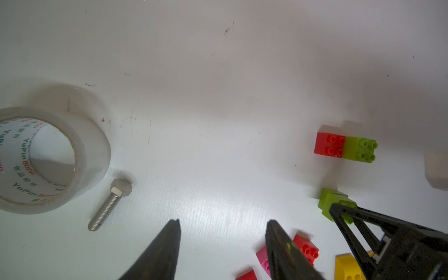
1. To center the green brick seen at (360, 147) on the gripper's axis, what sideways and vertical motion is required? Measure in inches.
To center the green brick seen at (360, 147) on the tool axis, the gripper moves 7.7 inches right and 0.9 inches down.
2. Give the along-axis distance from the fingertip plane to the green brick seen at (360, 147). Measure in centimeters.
The green brick seen at (360, 147) is 13.3 centimeters ahead.
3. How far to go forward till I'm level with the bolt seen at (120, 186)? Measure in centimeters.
8.2 centimeters in the pointing direction.
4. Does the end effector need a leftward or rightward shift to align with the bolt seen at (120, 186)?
Left, judging by the image.
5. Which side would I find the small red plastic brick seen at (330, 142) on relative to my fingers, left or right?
Hmm, right.
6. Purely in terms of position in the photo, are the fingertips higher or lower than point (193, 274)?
The fingertips are higher in the photo.
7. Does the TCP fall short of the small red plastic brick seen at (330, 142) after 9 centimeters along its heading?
yes
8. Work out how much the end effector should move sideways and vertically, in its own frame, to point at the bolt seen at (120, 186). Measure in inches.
In the gripper's own frame, pointing the fingers straight at the bolt seen at (120, 186) calls for a shift of 4.9 inches left and 1.7 inches down.
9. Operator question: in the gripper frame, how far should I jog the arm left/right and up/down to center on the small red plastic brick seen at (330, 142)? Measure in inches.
The alignment correction needed for the small red plastic brick seen at (330, 142) in the tool frame is 6.3 inches right and 0.8 inches down.
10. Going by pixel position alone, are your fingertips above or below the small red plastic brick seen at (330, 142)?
The fingertips appear below the small red plastic brick seen at (330, 142) in the shot.
